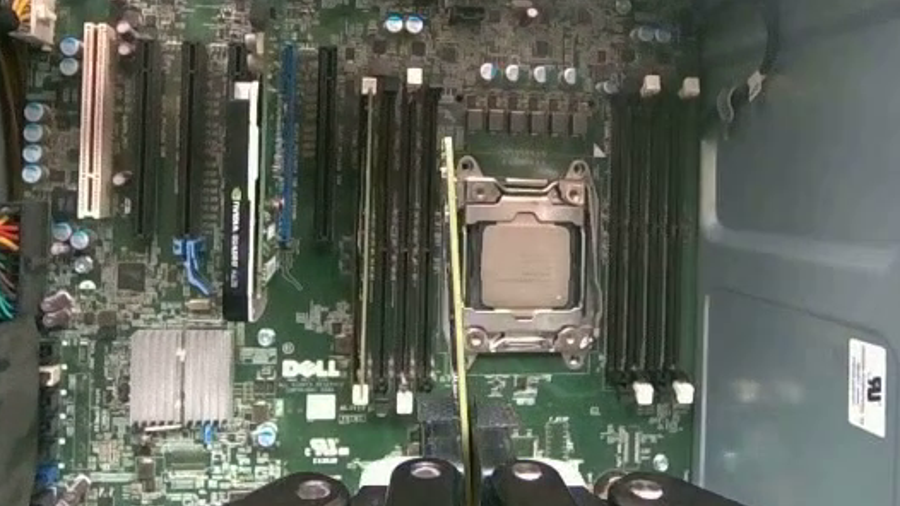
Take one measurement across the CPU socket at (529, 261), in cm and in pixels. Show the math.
Actual size ≈ 8.2 cm
Edges: (529, 180), (529, 351)
Size in pixels = 351 - 180 = 171 px
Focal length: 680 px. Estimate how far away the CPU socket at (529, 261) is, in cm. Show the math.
Depth = focal length * actual size / size in pixels = 680 * 8.2 / 171 = 32.6 cm
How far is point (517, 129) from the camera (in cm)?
32.4
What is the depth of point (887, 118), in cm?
22.9
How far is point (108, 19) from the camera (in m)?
0.309
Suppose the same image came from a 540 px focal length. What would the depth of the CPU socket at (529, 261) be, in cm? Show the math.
Depth = focal length * actual size / size in pixels = 540 * 8.2 / 171 = 25.9 cm
